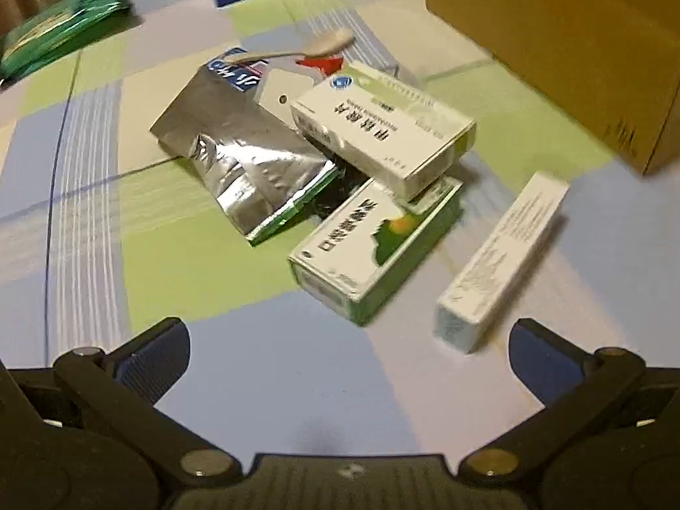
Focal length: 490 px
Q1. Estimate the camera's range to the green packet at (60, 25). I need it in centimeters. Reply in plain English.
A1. The camera sees the green packet at (60, 25) at a depth of 56.8 cm.

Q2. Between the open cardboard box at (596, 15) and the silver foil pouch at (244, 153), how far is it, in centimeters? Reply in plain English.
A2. Measured in 3D, the distance from the silver foil pouch at (244, 153) to the open cardboard box at (596, 15) is 29.9 cm.

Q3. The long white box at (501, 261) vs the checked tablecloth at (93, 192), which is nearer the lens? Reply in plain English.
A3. When the long white box at (501, 261) and the checked tablecloth at (93, 192) are compared by distance to the camera, the closer is the long white box.

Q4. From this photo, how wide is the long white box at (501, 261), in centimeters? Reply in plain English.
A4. The real width of the long white box at (501, 261) is roughly 3.1 cm.

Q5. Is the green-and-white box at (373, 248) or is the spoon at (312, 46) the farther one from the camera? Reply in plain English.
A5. Of the green-and-white box at (373, 248) and the spoon at (312, 46), the one sitting further away is the spoon.

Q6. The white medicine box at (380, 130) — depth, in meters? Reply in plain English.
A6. The white medicine box at (380, 130) sits 0.315 m from the camera.

